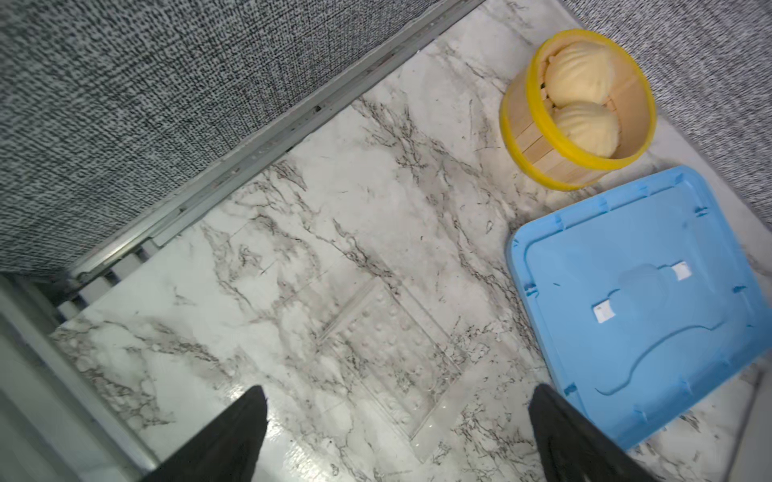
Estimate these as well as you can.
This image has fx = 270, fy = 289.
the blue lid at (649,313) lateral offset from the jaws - Right 31.2 centimeters.
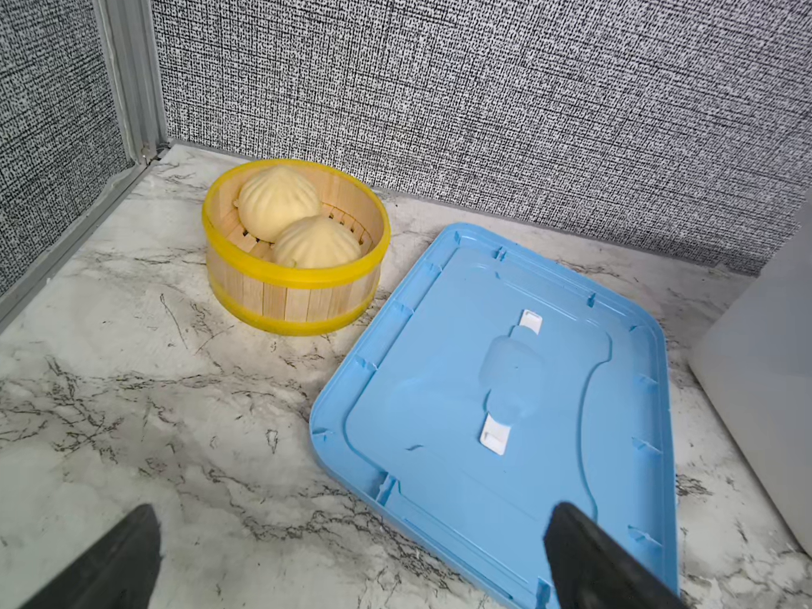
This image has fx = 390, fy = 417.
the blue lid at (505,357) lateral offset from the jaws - Right 14.1 centimeters.
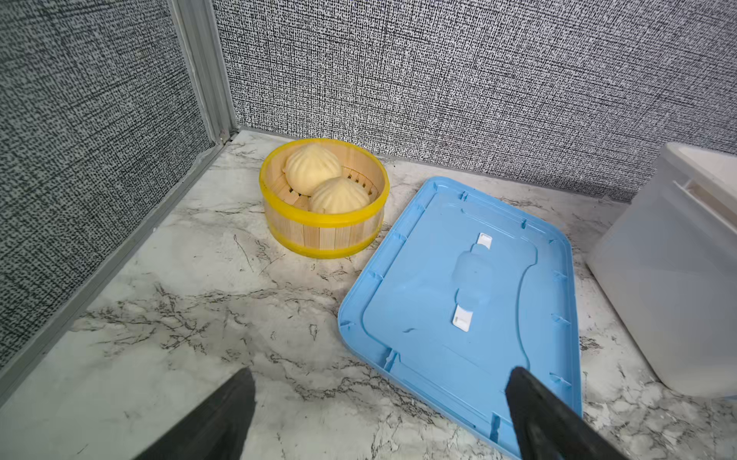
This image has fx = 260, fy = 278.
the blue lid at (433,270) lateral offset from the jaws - Right 7.3 centimeters.
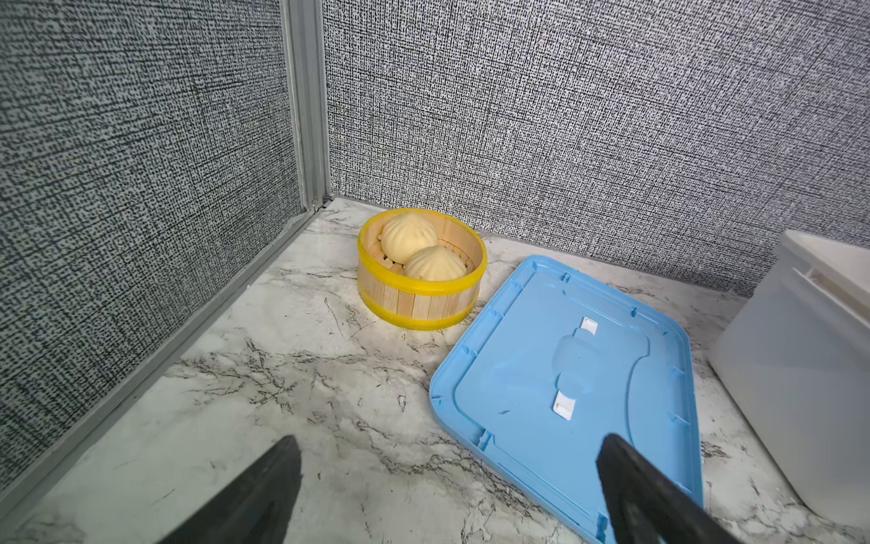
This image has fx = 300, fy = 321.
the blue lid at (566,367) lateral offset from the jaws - Right 14.0 centimeters.
